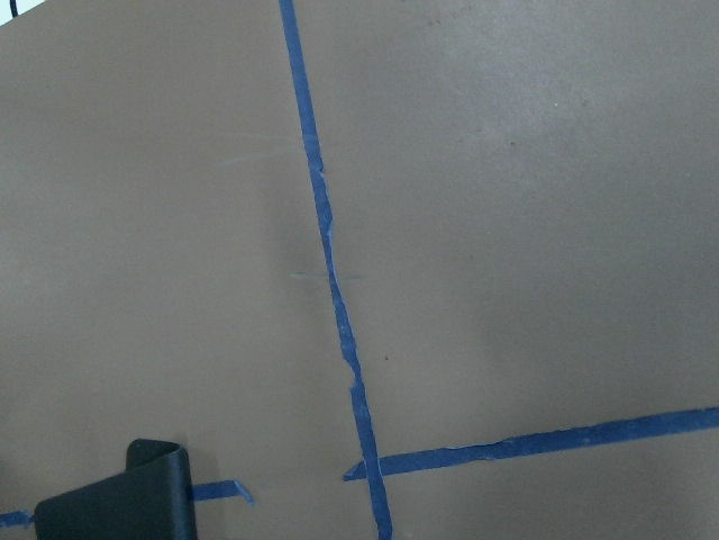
sensor-to-spot at (226,217) distance ... 348 mm.
the spot at (242,321) depth estimate ... 334 mm.
larger camera distance the spot at (58,485) or the spot at (524,276) ... The spot at (58,485).
the spot at (144,209) vs the spot at (593,503) nearer ... The spot at (593,503).
estimated 3D distance, the spot at (242,321) to the spot at (593,503) ... 222 mm.
the spot at (62,294) distance to camera ... 390 mm.
the spot at (226,217) to the spot at (144,209) straight line ... 70 mm.
